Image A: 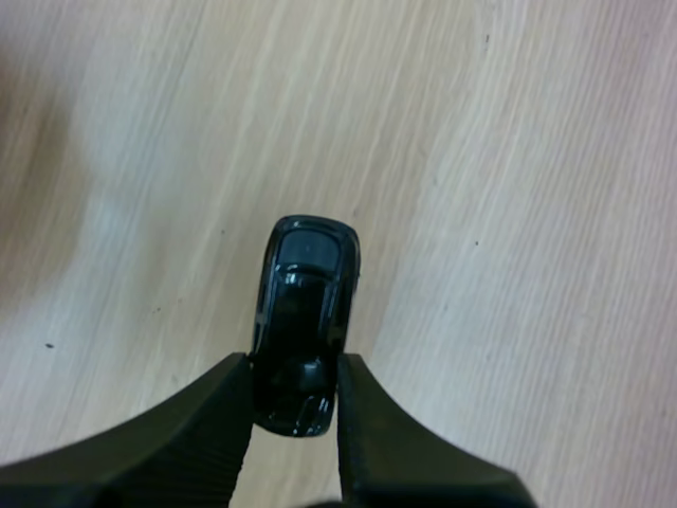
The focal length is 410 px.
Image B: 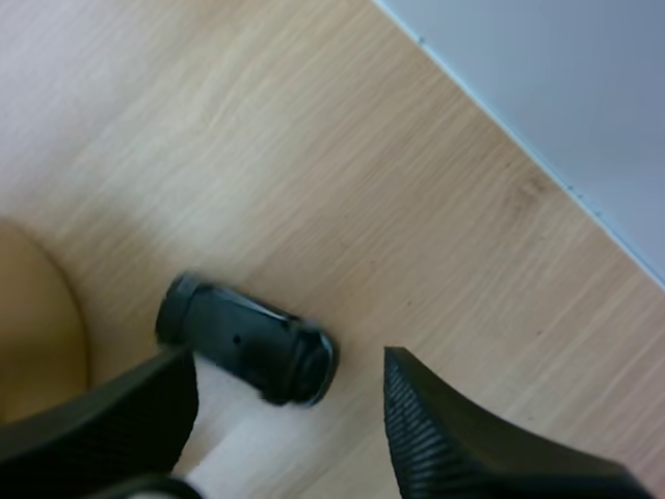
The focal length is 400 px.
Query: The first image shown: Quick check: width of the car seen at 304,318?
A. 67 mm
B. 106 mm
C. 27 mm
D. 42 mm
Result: C. 27 mm
